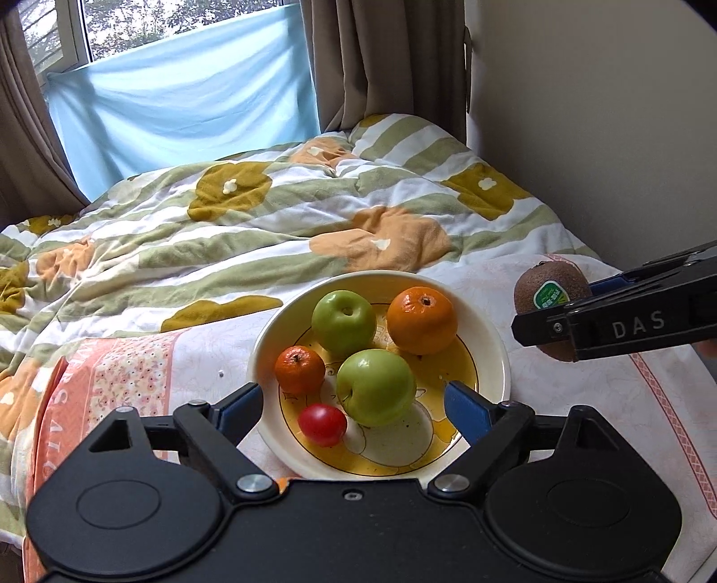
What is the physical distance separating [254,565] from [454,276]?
0.343m

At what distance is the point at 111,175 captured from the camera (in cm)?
112.1

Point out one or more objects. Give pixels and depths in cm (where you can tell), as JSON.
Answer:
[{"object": "rumpled flowered quilt", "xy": [278, 224], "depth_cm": 74.4}, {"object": "cloth", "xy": [596, 404]}, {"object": "red tomato", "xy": [323, 424], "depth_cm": 21.6}, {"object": "cream bowl", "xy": [491, 345], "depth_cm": 24.8}, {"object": "small mandarin", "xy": [299, 369], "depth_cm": 24.1}]

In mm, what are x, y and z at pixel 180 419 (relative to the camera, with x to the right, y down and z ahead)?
(-51, 32, 86)

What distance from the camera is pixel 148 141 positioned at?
109.2cm

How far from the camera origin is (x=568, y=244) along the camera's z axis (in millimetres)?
577

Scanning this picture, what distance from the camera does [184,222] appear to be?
79.1 centimetres

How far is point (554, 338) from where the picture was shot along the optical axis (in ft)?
0.431

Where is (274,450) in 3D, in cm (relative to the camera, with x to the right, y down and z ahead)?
(-5.1, 9.0, 20.0)

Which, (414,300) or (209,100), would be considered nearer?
(414,300)

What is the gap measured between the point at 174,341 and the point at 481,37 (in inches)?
53.33

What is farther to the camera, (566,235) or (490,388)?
(566,235)

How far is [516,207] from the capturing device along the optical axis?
0.687 metres

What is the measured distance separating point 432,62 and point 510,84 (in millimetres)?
334

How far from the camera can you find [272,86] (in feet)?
3.661

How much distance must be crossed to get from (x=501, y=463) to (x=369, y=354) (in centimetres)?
15.3

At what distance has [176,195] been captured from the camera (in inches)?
33.86

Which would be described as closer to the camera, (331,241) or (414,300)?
(414,300)
